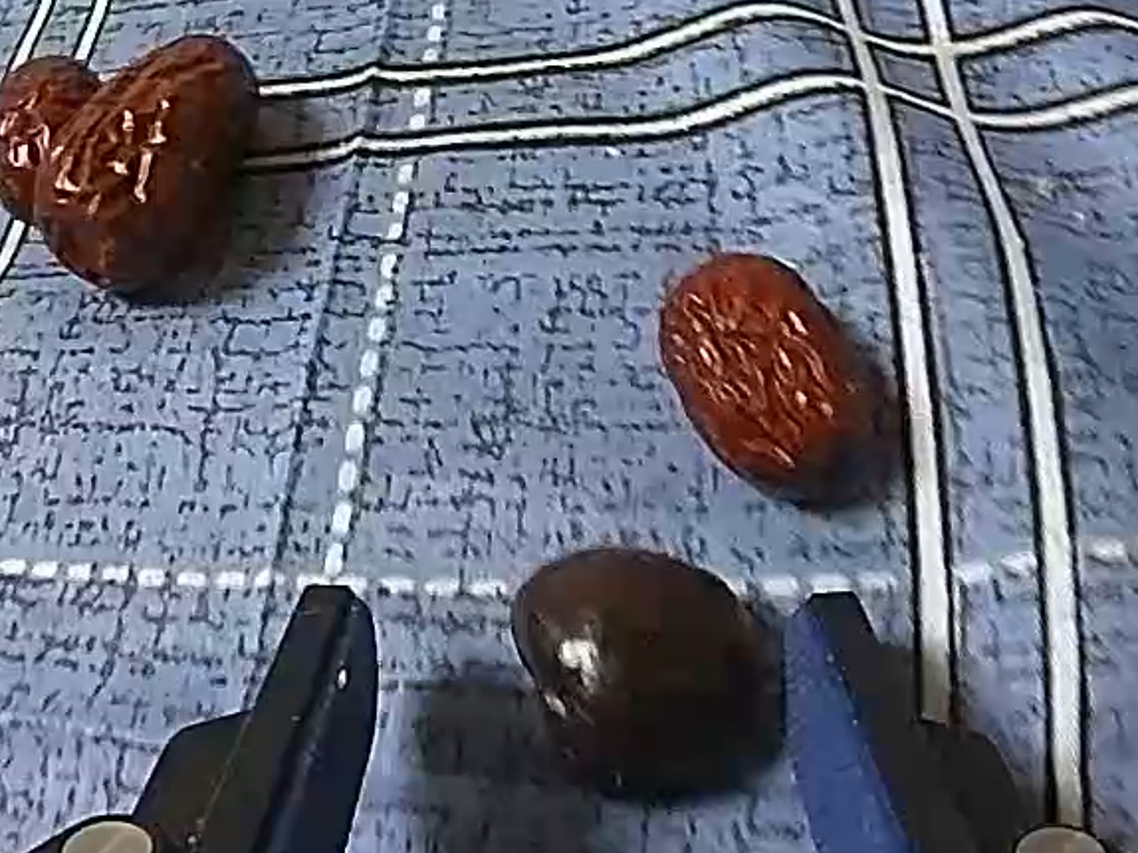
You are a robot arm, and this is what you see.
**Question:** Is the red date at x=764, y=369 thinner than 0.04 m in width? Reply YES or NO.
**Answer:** YES

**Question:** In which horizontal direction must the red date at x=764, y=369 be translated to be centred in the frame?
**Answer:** left

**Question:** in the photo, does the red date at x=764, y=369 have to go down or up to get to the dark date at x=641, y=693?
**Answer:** down

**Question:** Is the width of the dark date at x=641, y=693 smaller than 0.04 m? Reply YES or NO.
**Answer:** YES

